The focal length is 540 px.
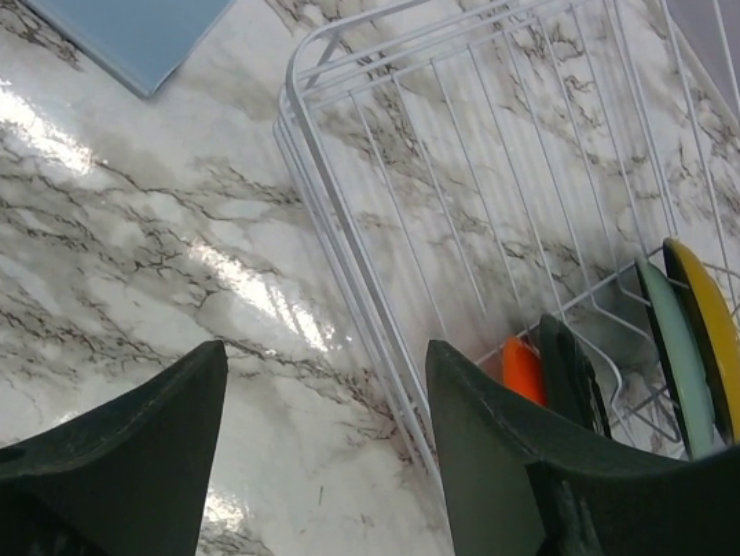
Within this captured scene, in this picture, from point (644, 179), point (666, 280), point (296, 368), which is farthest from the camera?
point (644, 179)

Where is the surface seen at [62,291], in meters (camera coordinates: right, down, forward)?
(-0.163, 0.007, 0.278)

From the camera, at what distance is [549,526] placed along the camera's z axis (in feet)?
0.200

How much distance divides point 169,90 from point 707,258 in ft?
1.526

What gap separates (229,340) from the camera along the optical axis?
318 mm

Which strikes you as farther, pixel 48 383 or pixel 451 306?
pixel 451 306

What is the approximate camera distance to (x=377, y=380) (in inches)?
14.22

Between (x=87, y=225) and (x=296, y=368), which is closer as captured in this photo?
(x=87, y=225)

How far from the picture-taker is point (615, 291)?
0.446 meters

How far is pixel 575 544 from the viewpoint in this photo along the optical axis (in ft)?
0.186

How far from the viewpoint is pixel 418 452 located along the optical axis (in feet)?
1.239

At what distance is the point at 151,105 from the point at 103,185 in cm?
5.1

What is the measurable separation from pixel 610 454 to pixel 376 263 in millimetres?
286

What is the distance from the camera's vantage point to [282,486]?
1.111 ft

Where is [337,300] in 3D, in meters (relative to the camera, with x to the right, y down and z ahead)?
(-0.021, 0.015, 0.345)

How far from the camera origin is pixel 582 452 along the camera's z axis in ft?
0.244

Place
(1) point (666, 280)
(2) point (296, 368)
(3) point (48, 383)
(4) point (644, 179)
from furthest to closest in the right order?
(4) point (644, 179) > (1) point (666, 280) > (2) point (296, 368) > (3) point (48, 383)

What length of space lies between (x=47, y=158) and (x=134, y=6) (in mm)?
93

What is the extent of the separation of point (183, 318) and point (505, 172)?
243 millimetres

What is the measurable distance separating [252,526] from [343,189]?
21.9 cm

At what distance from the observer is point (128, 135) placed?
28.7cm

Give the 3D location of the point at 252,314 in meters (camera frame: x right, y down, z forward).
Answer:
(-0.071, 0.022, 0.323)

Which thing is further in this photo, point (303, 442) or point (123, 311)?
point (303, 442)
